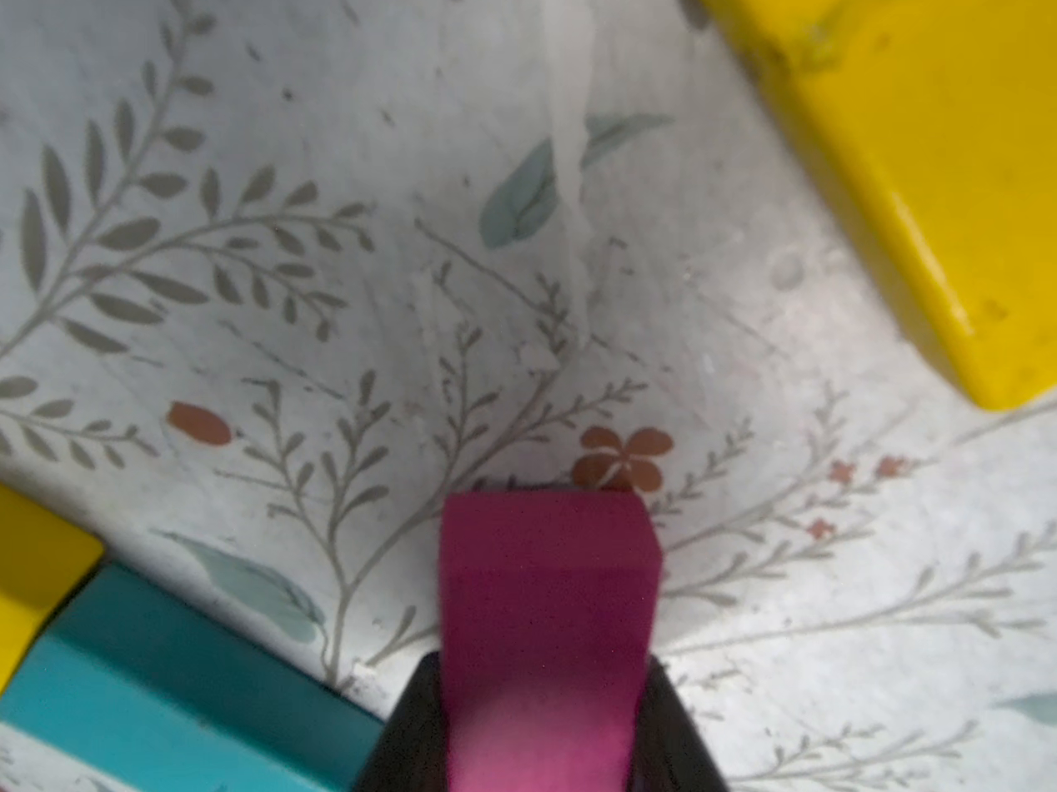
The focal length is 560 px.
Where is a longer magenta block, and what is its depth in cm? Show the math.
Location: (547, 557)
Endpoints: (441, 678), (644, 676)
Span in pixels = sqrt((644 - 441)^2 + (678 - 676)^2) = 203 px
Actual span ≈ 2.8 cm
Depth = focal length * actual span / span in pixels = 560 * 2.8 / 203 = 7.7 cm
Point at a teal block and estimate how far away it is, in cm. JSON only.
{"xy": [157, 696], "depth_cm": 9.0}
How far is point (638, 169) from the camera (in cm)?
6.4
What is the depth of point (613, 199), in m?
0.07
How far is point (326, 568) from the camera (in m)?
0.10
